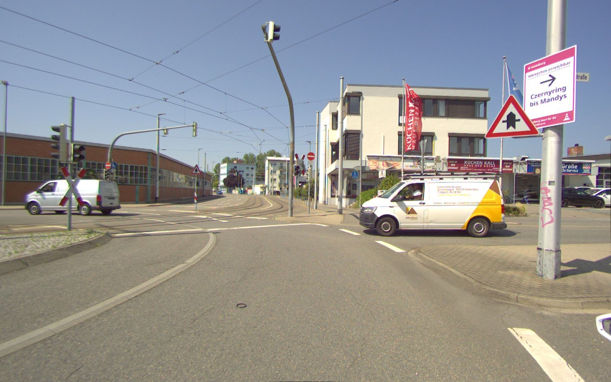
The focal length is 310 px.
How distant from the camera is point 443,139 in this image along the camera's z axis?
30.6m

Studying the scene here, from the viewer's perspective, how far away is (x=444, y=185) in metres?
10.6

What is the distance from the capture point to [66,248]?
6243 mm

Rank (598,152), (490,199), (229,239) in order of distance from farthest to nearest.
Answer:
(598,152), (490,199), (229,239)

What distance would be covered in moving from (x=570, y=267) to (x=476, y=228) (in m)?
4.39

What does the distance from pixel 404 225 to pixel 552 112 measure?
235 inches

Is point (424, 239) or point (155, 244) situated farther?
point (424, 239)

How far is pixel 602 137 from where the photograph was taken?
163ft

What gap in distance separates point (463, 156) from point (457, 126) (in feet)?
13.4

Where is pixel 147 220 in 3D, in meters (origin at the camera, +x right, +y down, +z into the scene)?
(-7.47, 1.21, 14.63)

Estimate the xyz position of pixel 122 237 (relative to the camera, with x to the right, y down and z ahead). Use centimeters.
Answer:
(-504, 116, 853)

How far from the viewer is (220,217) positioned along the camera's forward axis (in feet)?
52.7

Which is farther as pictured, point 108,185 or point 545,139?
point 108,185

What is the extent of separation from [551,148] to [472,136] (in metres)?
30.1

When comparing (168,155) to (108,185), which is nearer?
(108,185)

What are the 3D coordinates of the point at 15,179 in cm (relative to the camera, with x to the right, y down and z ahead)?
(-2353, -106, 2522)

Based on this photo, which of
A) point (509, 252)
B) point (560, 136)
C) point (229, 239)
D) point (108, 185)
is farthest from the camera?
point (108, 185)

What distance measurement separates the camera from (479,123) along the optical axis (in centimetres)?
3068

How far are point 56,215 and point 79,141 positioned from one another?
18049mm

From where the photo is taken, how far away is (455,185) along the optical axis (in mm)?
10547

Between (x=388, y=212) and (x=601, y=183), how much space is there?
111 feet

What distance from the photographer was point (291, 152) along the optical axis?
18428 millimetres

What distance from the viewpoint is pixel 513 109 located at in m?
5.74
